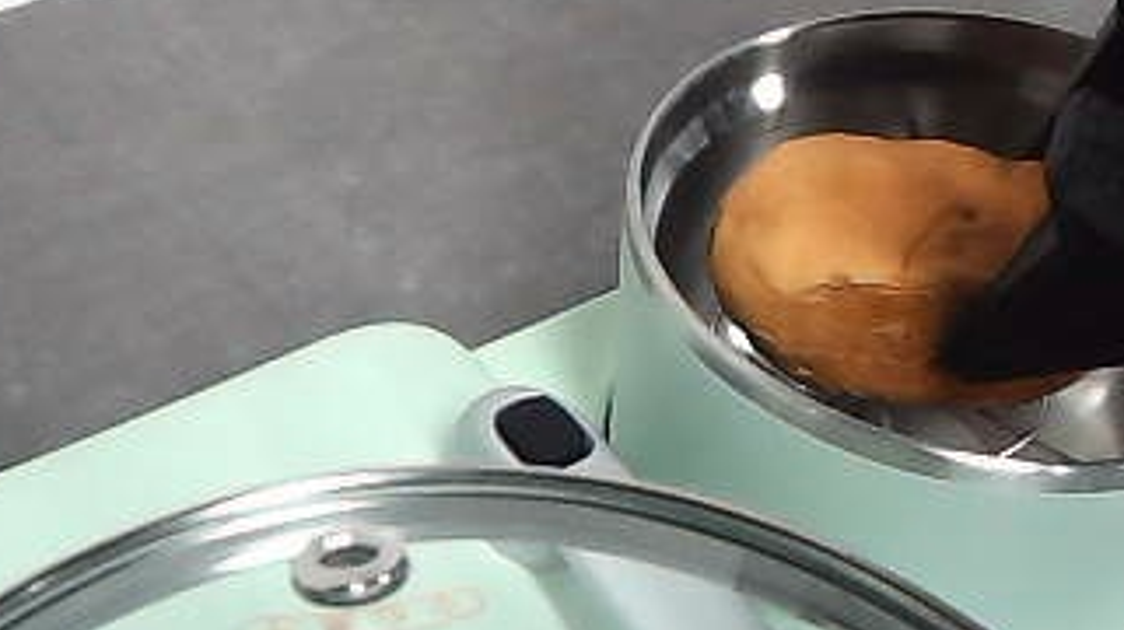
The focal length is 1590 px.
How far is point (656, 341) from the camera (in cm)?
35.5
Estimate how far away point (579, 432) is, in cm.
34.0
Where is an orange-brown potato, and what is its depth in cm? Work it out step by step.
Pixel: (859, 243)
Opposite edges: (712, 267), (999, 267)
Size in the image = 999 - 712 = 287 px
Real size ≈ 6.3 cm
Depth = focal length · real size / size in the image = 1590 · 6.3 / 287 = 34.9 cm
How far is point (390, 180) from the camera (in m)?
0.588
